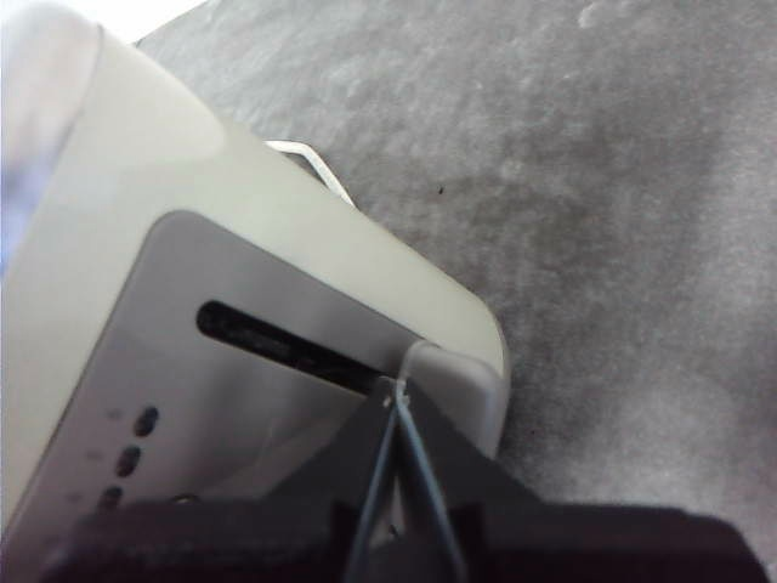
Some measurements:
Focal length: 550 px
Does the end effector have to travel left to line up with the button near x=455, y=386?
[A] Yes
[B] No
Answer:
[B] No
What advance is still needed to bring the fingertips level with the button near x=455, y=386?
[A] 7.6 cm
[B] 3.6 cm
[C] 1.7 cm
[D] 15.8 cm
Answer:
[B] 3.6 cm
